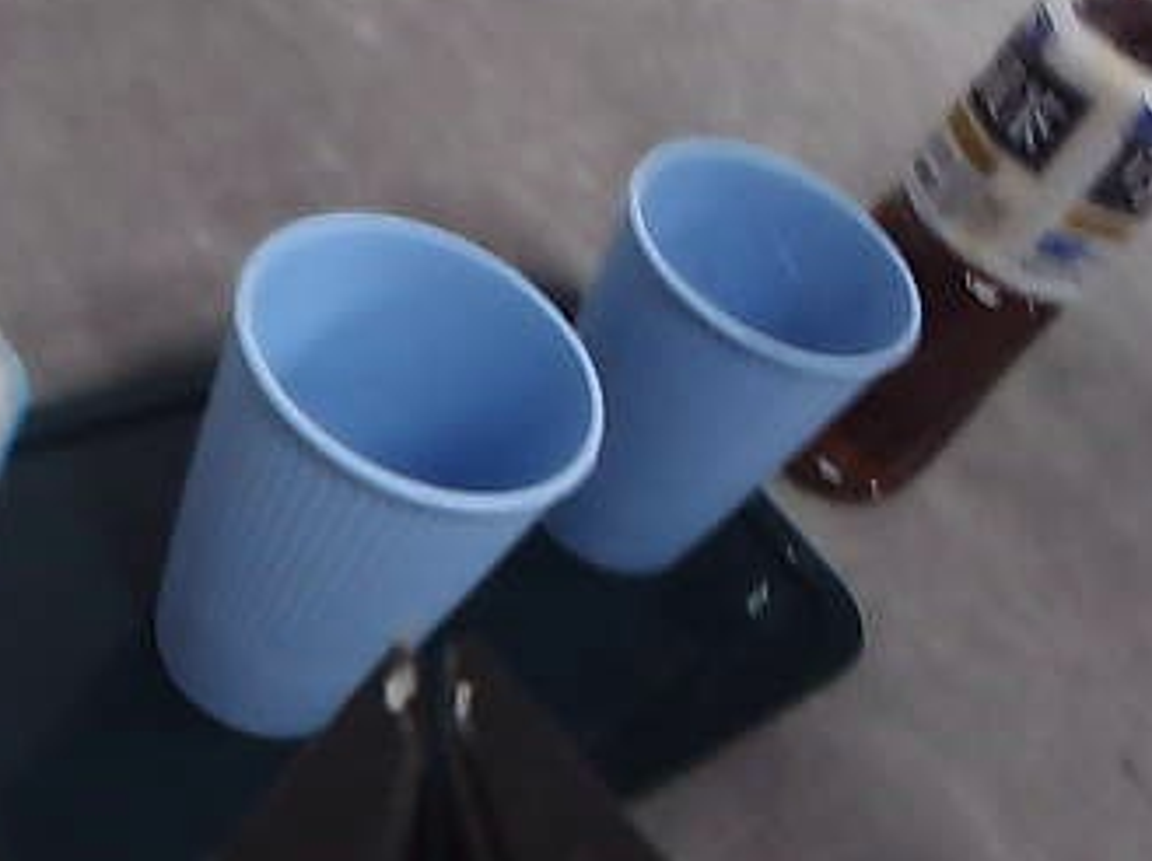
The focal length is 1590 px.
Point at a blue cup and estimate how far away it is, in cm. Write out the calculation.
Pixel: (404, 400)
Endpoints: (158, 625), (514, 269)
Apparent size = sqrt((514 - 158)**2 + (625 - 269)**2) = 503 px
Physical size ~ 12.0 cm
Depth = focal length * physical size / apparent size = 1590 * 12.0 / 503 = 37.9 cm
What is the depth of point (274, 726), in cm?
37.9
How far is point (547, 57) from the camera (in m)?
0.671
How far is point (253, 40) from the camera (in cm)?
59.8
